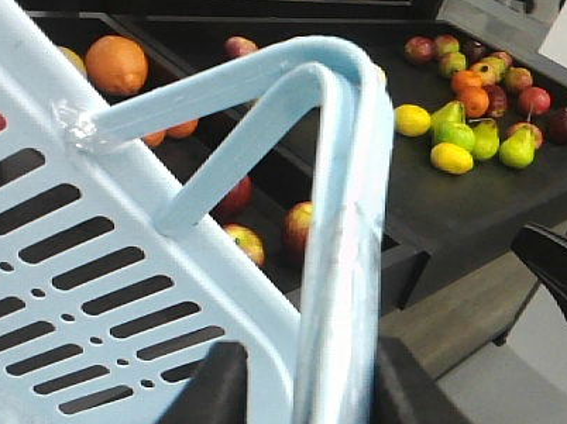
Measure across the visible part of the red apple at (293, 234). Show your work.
Real size ~ 7.5 cm
Edge pixels: (289, 260), (300, 202)
Apparent size = sqrt((300 - 289)**2 + (260 - 202)**2) = 59 px
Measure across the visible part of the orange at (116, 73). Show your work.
Real size ~ 9.3 cm
Edge pixels: (116, 35), (116, 95)
Apparent size = 95 - 35 = 60 px
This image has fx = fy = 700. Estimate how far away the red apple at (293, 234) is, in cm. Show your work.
Depth = focal length * real size / apparent size = 700 * 7.5 / 59 = 89.0 cm
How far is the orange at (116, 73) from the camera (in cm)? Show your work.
Depth = focal length * real size / apparent size = 700 * 9.3 / 60 = 108.5 cm
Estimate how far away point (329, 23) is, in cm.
163.8
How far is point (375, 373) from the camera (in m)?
0.11
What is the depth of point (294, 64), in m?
0.18
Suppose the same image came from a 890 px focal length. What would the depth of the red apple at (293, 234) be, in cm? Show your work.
Depth = focal length * real size / apparent size = 890 * 7.5 / 59 = 113.1 cm
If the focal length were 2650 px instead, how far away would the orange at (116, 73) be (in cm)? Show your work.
Depth = focal length * real size / apparent size = 2650 * 9.3 / 60 = 410.8 cm
